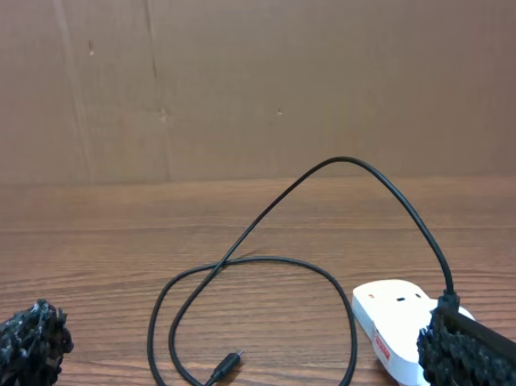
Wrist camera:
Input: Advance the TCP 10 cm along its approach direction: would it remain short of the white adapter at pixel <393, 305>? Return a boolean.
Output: true
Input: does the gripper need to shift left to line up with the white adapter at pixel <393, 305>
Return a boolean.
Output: false
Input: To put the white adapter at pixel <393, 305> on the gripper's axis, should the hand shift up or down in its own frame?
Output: down
